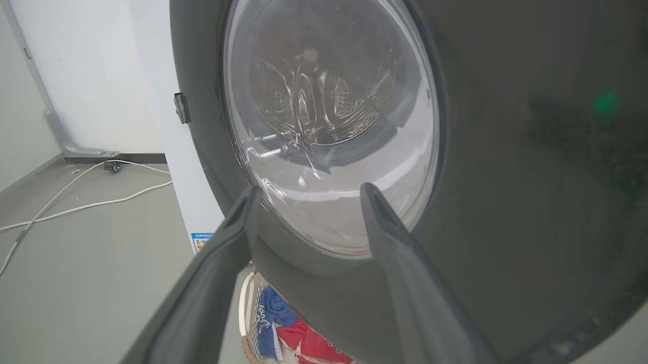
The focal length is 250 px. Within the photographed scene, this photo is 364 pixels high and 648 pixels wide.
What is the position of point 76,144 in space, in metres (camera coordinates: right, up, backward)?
(-1.026, 0.127, -1.004)

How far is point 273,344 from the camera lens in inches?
18.60

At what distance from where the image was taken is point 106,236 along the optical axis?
0.73 m

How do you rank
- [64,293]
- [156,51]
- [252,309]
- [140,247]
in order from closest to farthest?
[156,51] → [252,309] → [64,293] → [140,247]

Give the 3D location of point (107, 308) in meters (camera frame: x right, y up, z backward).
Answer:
(-0.497, -0.311, -0.555)

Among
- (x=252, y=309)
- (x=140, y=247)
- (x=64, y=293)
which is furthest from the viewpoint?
(x=140, y=247)

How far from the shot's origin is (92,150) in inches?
39.90

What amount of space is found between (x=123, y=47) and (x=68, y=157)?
0.56 m

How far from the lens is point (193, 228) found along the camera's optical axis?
563 mm

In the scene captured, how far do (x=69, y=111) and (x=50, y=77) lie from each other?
0.13 metres

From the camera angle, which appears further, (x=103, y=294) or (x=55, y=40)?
(x=55, y=40)

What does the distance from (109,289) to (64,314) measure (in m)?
0.10

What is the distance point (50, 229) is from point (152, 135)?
1.530 ft

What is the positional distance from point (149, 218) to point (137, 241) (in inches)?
4.10

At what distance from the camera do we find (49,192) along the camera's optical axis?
0.88 metres

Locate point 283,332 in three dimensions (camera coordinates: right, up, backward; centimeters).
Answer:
(-7.4, -30.8, -47.9)

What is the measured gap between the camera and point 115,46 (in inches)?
32.69

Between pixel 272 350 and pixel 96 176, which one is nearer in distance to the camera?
pixel 272 350

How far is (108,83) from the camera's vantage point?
0.89 m

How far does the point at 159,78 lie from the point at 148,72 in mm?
17

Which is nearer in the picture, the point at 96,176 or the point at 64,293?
the point at 64,293

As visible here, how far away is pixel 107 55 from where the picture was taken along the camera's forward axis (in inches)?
33.14

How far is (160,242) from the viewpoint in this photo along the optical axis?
2.384ft
